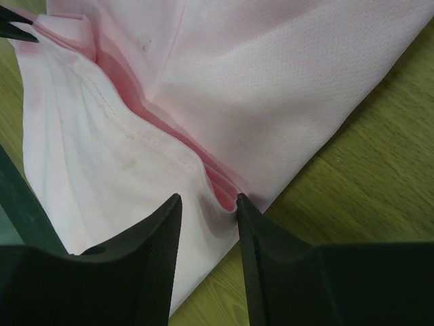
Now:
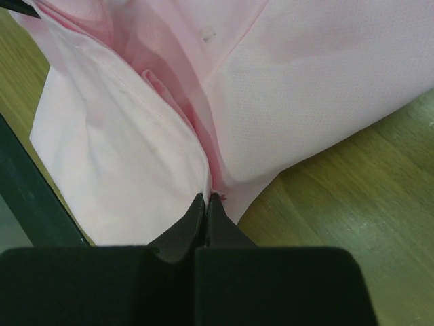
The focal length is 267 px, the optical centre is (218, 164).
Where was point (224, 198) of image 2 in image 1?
moved
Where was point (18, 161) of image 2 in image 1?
[18, 187]
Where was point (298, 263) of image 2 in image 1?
on the gripper
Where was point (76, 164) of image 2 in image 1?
[56, 191]
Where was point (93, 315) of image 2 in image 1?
on the gripper
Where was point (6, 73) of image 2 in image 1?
out of view
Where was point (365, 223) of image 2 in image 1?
hidden
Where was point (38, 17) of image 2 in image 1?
moved
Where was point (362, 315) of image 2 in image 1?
on the gripper
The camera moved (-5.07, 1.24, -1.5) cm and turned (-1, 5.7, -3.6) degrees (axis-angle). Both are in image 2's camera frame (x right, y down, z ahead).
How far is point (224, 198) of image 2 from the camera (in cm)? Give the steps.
Same point in image 1: it moved, so can't triangulate
Depth by eye ≈ 17.4 cm
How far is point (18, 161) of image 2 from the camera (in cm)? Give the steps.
Same point in image 1: (18, 187)
Lens distortion: small
With the camera's turn undone = (18, 187) rotated by (1, -5.7, 3.6) degrees = (-28, 170)
Disparity in x = -28 − 18 = -46 px
Pixels from centre = -28 − 218 = -246 px
Depth = (focal length × move right − pixels from centre × move ahead) / disparity = (267 × (-5.07) − (-246) × (-1.5)) / (-46) = (-1353.69 − 369) / (-46) = -1722.69 / (-46) = 37.4 cm
